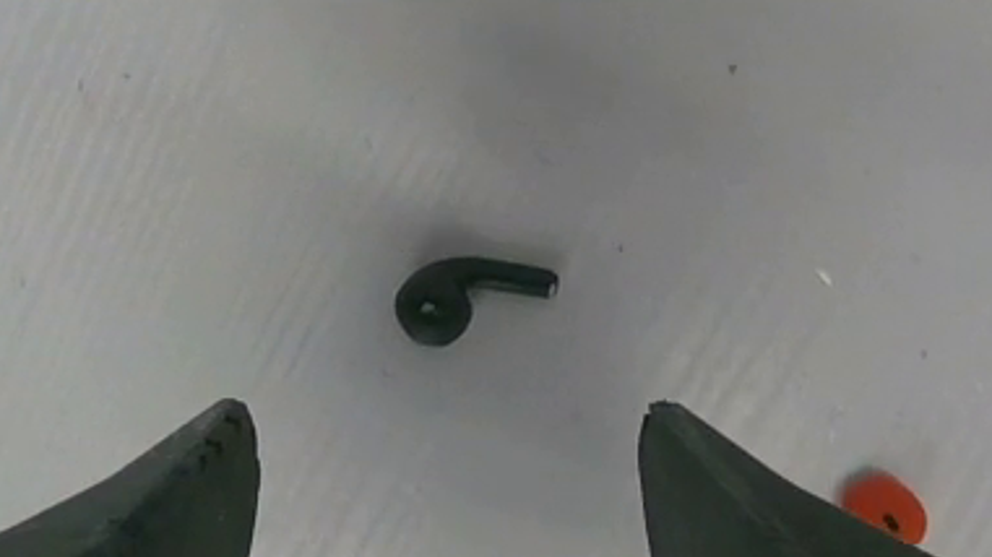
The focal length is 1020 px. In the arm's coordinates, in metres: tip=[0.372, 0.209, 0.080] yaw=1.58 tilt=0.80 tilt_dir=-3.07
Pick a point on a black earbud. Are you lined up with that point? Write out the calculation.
Black earbud: at (436, 300)
Spot straight below the gripper: (472, 360)
Offset right in the picture ≈ -0.007 m
Offset up in the picture ≈ 0.013 m
Picture right, in the arm's axes = (cos(yaw), sin(yaw)) = (cos(1.58), sin(1.58)) = (-0.009, 1.000)
Picture up, in the arm's axes = (-sin(yaw), cos(yaw)) = (-1.000, -0.009)
Move = offset right × picture right + offset up × picture up = -0.007 × (-0.009, 1.000) + 0.013 × (-1.000, -0.009) = (-0.013, -0.007) m
Target = tip + move = (0.372, 0.209) + (-0.013, -0.007) = (0.359, 0.202) m
Distance to move = √((-0.013)² + (-0.007)²) = 0.015 m
Lined up (within 0.02 m)? 0.015 < 0.02, so yes
